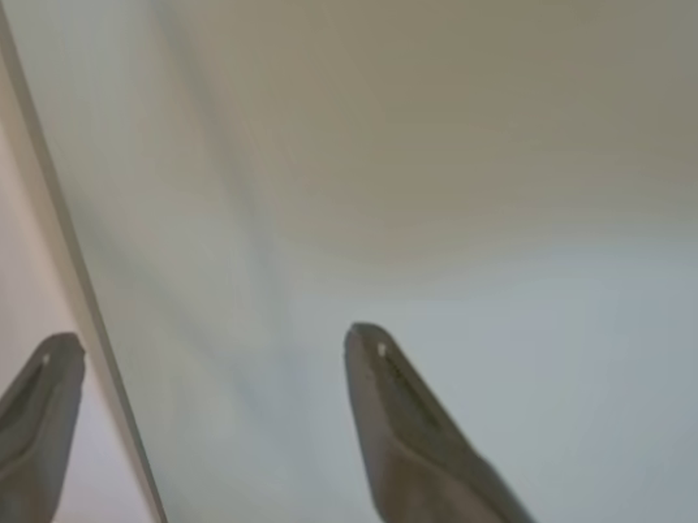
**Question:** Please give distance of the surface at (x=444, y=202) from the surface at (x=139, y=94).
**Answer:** Roughly 0.074 metres

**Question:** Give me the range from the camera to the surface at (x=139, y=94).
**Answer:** Roughly 0.136 metres

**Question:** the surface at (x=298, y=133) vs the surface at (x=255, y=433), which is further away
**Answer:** The surface at (x=255, y=433)

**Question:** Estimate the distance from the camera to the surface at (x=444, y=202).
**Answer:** Roughly 0.156 metres

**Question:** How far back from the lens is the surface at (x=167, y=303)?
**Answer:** Roughly 0.183 metres

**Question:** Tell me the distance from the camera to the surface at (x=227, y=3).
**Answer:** Roughly 0.123 metres

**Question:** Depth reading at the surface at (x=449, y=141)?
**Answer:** Roughly 0.145 metres

